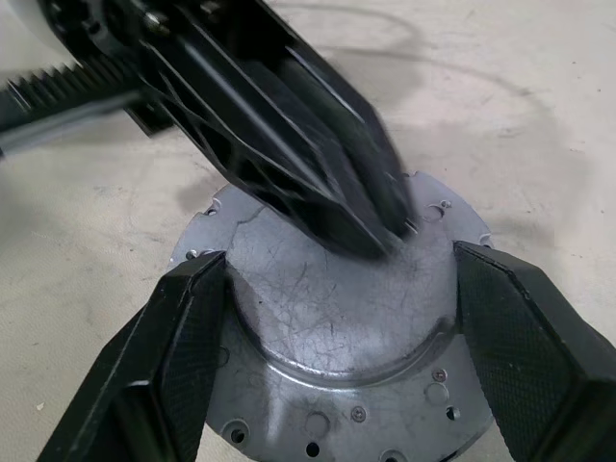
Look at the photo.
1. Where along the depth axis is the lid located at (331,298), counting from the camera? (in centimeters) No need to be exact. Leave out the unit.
9
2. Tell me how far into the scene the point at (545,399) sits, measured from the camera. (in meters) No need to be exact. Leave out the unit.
0.06
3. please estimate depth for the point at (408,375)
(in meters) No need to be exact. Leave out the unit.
0.09
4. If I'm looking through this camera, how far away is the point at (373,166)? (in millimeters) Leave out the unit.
91
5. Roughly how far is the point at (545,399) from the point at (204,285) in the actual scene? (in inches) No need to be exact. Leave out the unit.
3
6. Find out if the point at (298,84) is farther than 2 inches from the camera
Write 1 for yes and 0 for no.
1
